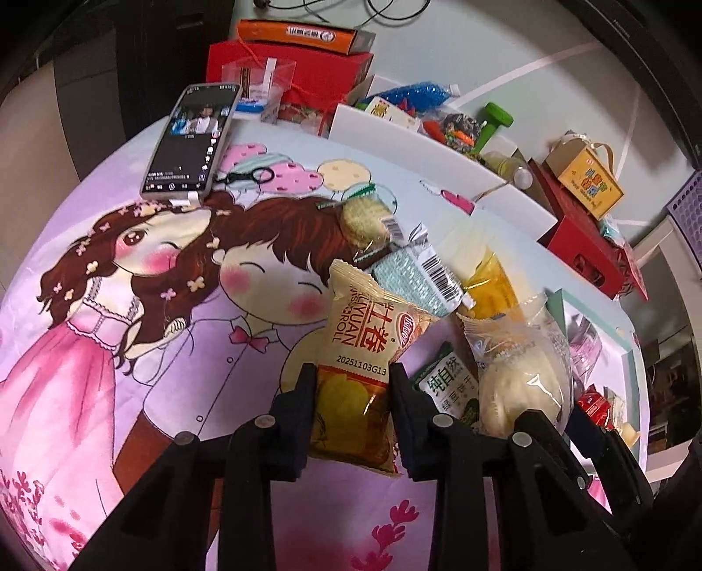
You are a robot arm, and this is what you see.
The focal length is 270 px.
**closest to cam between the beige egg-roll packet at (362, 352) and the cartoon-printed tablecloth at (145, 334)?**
beige egg-roll packet

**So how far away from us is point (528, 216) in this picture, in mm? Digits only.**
363

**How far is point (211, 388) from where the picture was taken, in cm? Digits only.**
14.7

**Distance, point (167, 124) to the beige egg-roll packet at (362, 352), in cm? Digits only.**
30.7

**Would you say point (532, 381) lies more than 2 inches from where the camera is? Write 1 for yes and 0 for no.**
1

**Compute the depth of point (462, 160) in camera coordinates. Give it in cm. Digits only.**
32.8

